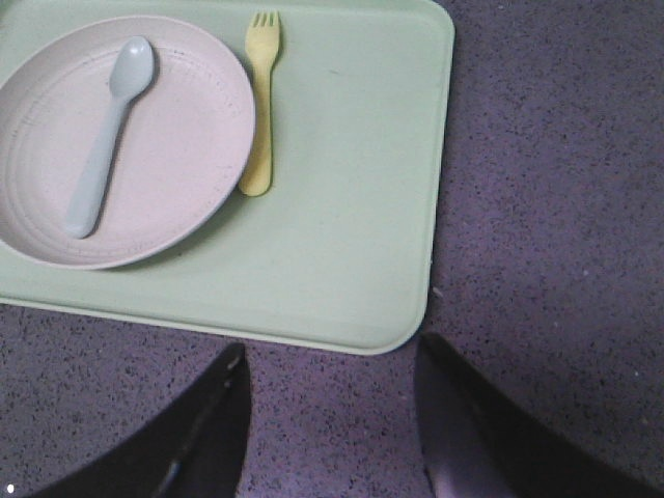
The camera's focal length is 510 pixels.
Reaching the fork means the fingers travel 55mm left, 73mm up and 312mm forward.
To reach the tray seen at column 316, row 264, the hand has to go left.
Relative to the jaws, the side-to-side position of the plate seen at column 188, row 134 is 104mm left.
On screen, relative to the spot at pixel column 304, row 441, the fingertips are higher.
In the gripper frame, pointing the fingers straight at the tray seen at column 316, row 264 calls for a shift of 12mm left and 58mm down.
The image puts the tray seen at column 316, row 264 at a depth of 323mm.
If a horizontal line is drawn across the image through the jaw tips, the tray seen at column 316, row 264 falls above it.
